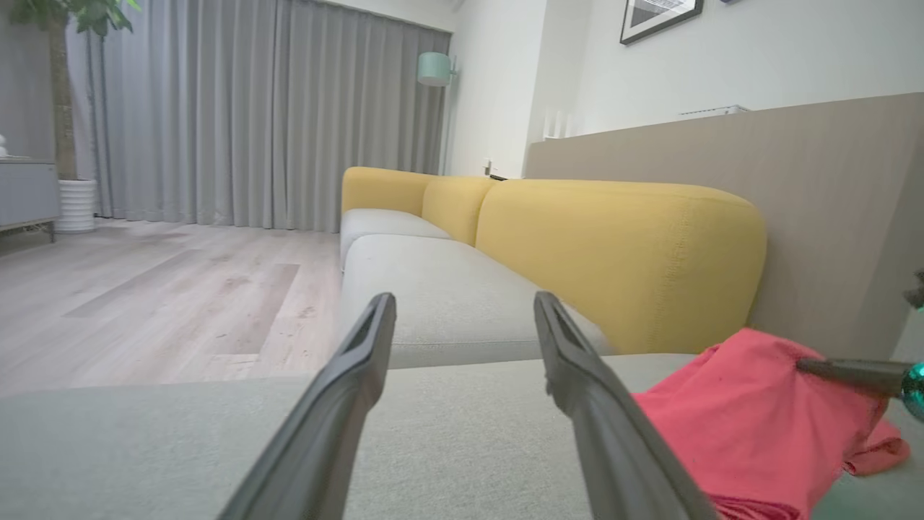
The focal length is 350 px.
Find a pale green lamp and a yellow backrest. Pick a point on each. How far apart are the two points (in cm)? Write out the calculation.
Pale green lamp: pixel (435, 69), depth ≈ 290.7 cm
Yellow backrest: pixel (621, 261), depth ≈ 82.3 cm
Difference in the image plane ≈ 177.5 cm
Depth difference = 290.7 − 82.3 = 208.4 cm
Straight-line distance = √(difference in the image plane² + depth difference²) = √(177.5² + 208.4²) = 273.7 cm
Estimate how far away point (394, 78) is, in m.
3.306
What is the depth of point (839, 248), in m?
0.669
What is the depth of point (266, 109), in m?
3.049
